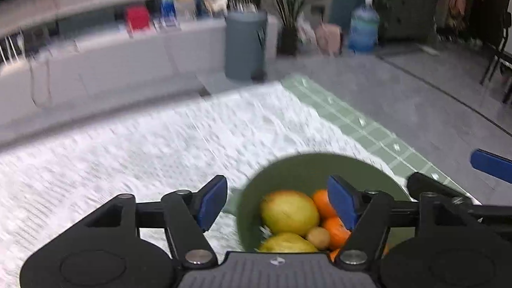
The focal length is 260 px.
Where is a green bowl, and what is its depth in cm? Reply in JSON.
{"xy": [306, 174], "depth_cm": 33.0}
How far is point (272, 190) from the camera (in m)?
0.31
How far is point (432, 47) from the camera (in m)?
3.02
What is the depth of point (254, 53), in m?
1.52
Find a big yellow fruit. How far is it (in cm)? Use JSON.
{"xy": [284, 210], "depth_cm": 27.7}
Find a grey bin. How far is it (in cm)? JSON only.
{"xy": [245, 35], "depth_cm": 143.7}
